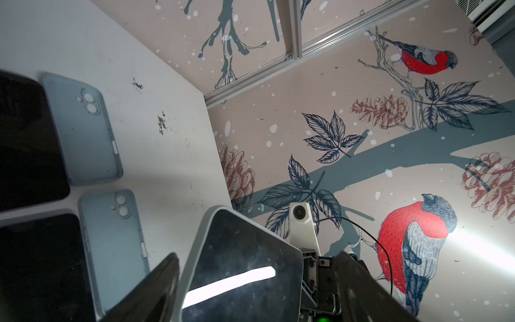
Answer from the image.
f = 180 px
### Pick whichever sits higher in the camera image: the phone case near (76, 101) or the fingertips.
The phone case near (76, 101) is higher in the camera image.

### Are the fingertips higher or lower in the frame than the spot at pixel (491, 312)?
In the frame, the fingertips appear higher than the spot at pixel (491, 312).

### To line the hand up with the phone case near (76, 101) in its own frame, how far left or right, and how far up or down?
The gripper should go 0.273 metres left and 0.036 metres up.

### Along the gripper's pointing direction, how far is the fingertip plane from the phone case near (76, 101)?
Approximately 0.218 metres.

